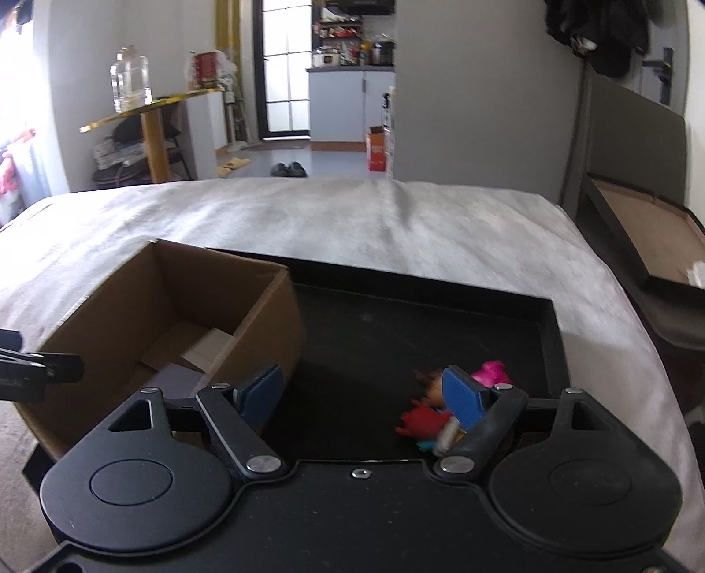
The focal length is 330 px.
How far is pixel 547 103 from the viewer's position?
1.175 meters

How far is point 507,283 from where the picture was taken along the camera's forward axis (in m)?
0.387

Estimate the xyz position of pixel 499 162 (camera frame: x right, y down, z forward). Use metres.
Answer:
(0.662, -0.611, 1.406)

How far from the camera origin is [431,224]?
515mm

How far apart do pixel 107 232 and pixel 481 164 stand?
1504 mm

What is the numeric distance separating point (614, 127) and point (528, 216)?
40.0 cm

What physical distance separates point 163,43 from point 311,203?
65.35 inches

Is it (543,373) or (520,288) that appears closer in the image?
(543,373)

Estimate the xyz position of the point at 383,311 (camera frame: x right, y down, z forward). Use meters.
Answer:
(0.022, 0.022, 0.334)

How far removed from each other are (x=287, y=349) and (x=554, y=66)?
1637mm

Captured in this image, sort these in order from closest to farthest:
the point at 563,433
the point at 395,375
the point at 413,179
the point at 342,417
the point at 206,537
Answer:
the point at 206,537 < the point at 563,433 < the point at 342,417 < the point at 395,375 < the point at 413,179

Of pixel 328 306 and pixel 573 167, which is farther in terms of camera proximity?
pixel 573 167

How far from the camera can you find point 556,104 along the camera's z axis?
1.165 meters

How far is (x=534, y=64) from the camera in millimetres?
1073

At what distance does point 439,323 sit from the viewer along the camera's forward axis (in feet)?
1.049

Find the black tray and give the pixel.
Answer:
(556,335)

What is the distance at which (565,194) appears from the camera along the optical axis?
4.667ft

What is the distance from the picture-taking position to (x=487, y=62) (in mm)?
1126
